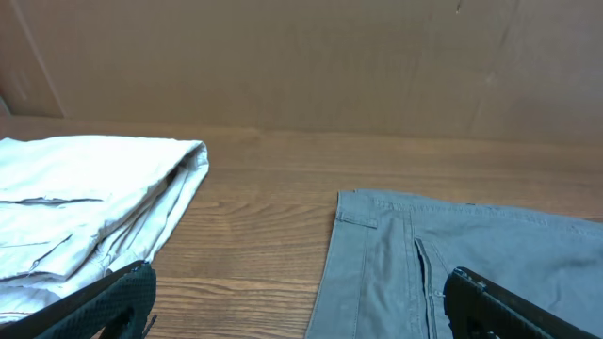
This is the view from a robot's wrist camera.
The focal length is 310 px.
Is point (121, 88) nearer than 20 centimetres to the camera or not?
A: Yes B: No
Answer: B: No
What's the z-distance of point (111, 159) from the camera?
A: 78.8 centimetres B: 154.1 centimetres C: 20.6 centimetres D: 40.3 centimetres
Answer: D: 40.3 centimetres
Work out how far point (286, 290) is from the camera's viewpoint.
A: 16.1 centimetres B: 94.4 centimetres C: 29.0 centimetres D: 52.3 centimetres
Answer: C: 29.0 centimetres
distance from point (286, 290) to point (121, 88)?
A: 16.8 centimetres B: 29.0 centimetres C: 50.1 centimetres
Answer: C: 50.1 centimetres
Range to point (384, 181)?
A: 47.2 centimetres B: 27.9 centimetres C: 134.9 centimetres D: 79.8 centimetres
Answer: A: 47.2 centimetres
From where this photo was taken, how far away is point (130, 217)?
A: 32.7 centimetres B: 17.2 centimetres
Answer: A: 32.7 centimetres
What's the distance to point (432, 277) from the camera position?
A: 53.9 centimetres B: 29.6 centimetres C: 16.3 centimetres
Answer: B: 29.6 centimetres
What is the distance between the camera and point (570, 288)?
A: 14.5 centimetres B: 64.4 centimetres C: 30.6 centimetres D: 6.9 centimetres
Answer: C: 30.6 centimetres
